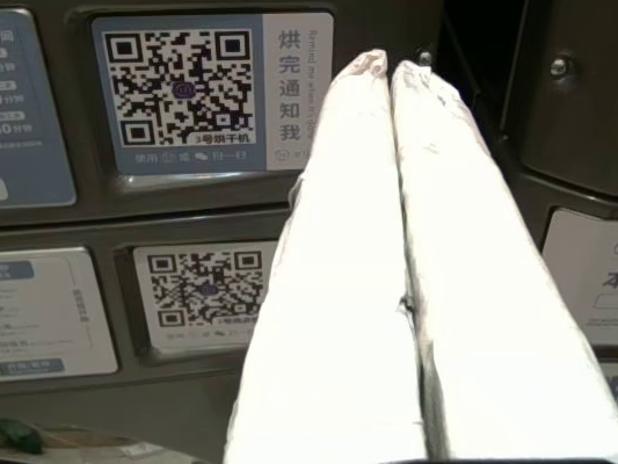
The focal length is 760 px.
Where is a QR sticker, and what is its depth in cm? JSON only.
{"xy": [182, 72], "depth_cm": 32.8}
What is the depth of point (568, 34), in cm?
35.2
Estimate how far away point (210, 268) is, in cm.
40.8
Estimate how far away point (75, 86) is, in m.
0.323
